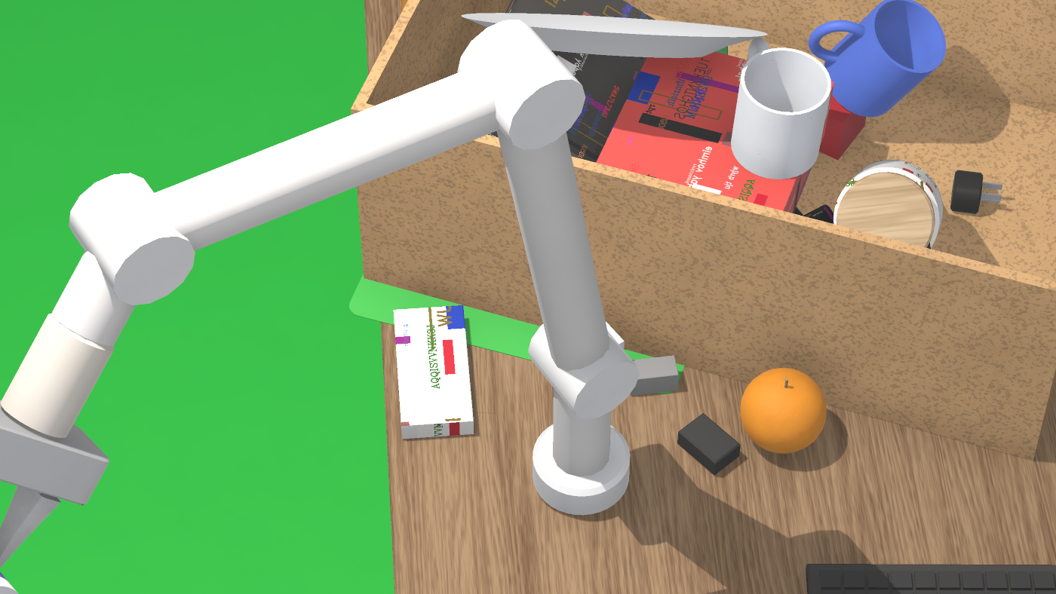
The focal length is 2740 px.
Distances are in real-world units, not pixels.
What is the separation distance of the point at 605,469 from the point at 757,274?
0.20 m

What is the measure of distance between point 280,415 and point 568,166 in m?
1.29

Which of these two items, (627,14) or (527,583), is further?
(627,14)

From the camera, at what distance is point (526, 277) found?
2331mm

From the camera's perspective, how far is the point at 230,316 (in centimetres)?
325.0

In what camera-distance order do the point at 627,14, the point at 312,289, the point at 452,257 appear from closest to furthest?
the point at 452,257
the point at 627,14
the point at 312,289

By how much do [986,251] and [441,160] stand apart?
1.685 ft

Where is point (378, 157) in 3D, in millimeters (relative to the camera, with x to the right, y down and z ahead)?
(-100, -93, 1836)

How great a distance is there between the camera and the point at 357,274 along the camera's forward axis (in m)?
3.29

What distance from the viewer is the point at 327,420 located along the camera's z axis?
10.346ft

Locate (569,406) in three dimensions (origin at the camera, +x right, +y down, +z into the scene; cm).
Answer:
(3.2, 8.6, 214.3)

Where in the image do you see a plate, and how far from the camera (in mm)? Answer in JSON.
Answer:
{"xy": [624, 41], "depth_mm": 2222}

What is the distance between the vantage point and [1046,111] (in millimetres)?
2530

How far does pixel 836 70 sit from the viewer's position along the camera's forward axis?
2446 millimetres

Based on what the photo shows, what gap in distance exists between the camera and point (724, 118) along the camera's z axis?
2.36 metres

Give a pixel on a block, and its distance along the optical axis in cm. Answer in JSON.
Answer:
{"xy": [656, 375], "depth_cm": 231.5}

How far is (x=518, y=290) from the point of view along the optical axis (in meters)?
2.35

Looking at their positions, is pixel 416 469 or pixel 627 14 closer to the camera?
pixel 416 469

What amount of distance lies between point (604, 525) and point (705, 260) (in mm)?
233
